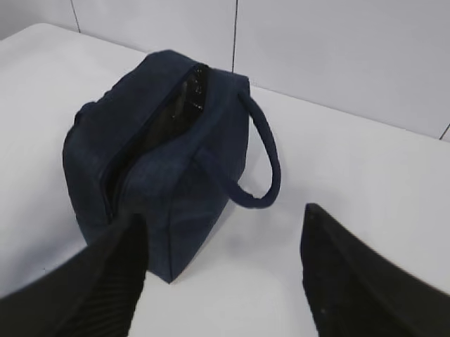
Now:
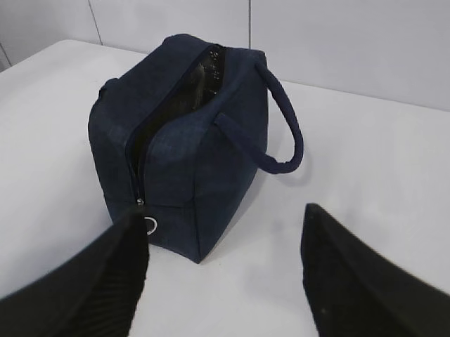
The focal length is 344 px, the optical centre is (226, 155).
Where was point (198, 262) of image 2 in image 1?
[169, 282]
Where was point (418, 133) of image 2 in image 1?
[389, 155]
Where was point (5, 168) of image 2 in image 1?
out of view
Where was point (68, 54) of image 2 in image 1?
[43, 40]
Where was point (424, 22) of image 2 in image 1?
[404, 49]
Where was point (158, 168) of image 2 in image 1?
[134, 200]
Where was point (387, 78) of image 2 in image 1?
[365, 99]
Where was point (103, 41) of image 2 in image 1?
[81, 28]
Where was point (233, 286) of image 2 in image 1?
[202, 308]
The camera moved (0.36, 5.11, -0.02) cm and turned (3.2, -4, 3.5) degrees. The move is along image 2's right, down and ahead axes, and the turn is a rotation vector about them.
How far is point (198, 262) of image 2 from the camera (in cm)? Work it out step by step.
Match in image 1: (169, 282)
Lens distortion: small
With the camera's turn undone = (169, 282) rotated by (-3.2, 4, -3.5) degrees = (201, 306)
Shift in y = 306 - 262 = 44 px
Pixels from centre = 306 - 155 = 151 px
Depth = (focal length · move down - pixels from centre · move ahead) / shift = (344 · 5.11 - 151 · (-0.02)) / 44 = (1757.84 - (-3.02)) / 44 = 1760.86 / 44 = 40.0 cm
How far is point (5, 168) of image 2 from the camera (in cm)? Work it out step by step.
Match in image 1: out of view, so can't triangulate
Depth ≈ 54.4 cm
